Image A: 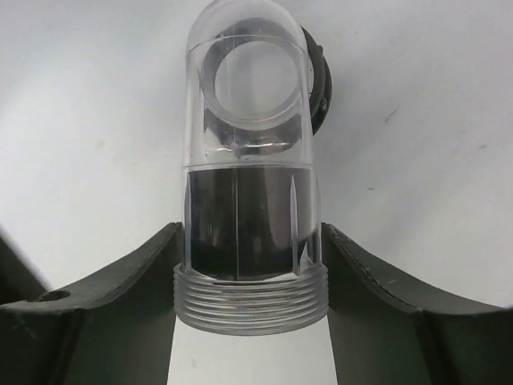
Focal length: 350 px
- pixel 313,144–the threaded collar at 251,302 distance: 0.110 meters
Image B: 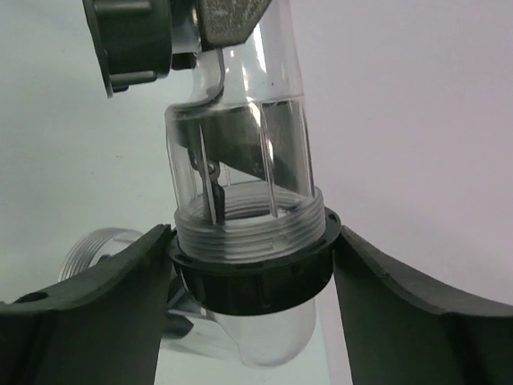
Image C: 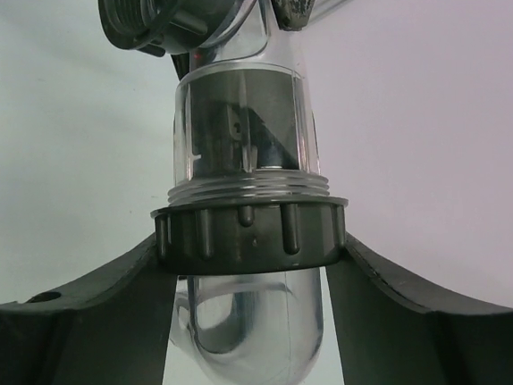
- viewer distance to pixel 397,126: 0.739 meters
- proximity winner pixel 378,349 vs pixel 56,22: pixel 378,349
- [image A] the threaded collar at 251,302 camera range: 0.114 meters
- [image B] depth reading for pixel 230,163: 0.109 meters
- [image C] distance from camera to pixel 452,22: 0.702 meters
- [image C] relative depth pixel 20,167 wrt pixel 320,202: 0.220 meters
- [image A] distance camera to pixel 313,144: 0.197 meters
